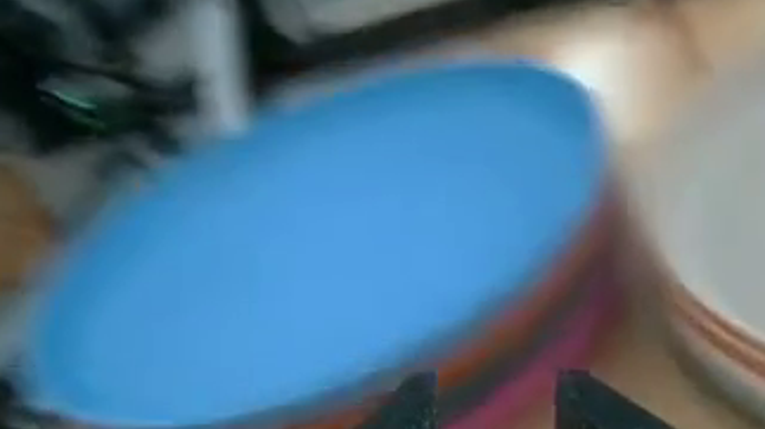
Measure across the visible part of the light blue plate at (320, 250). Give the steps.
True size ≈ 19.5 cm
Opposite edges: (36, 403), (593, 108)
Size in the image = √((593 - 36)² + (403 - 108)²) = 630 px
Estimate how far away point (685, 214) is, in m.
0.22
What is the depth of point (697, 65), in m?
0.42
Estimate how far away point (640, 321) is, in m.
0.23
